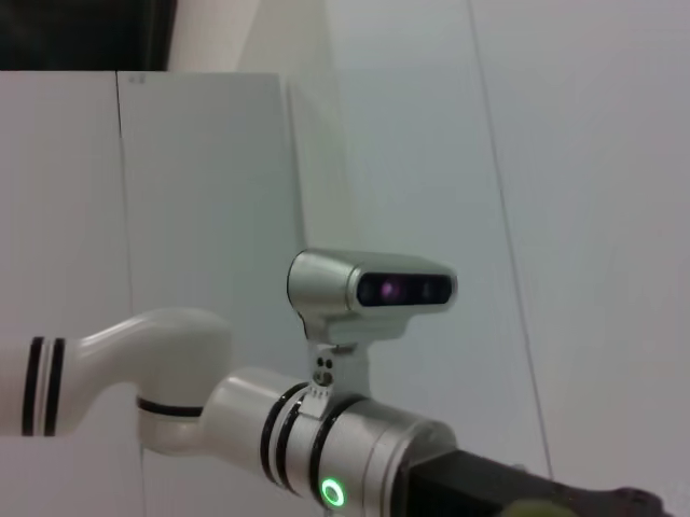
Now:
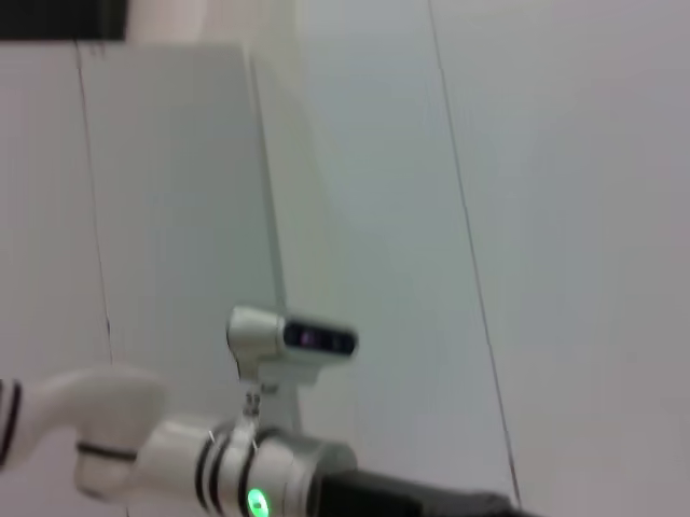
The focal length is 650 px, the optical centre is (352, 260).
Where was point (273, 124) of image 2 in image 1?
[308, 153]
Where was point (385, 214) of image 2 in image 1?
[422, 245]
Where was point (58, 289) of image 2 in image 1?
[85, 314]
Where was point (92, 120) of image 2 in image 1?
[127, 145]
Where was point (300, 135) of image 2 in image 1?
[335, 163]
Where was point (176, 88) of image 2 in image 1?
[212, 116]
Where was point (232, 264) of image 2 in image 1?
[261, 294]
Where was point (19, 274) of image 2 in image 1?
[48, 298]
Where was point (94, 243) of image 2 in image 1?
[123, 269]
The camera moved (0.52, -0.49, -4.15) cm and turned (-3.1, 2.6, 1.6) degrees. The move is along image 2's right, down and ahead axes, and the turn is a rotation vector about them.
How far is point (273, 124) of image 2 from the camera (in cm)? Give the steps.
Match in image 1: (308, 153)
Lens distortion: small
Corrected for the turn = (308, 153) rotated by (3.1, -2.6, -1.6) degrees = (274, 118)
Parallax in y = 118 - 124 = -6 px, too small to triangulate
Estimated depth ~ 129.6 cm
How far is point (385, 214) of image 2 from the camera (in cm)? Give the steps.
Match in image 1: (422, 245)
Lens distortion: small
Corrected for the turn = (422, 245) rotated by (3.1, -2.6, -1.6) degrees = (392, 208)
Parallax in x = 392 - 385 = 7 px, too small to triangulate
Estimated depth ~ 90.4 cm
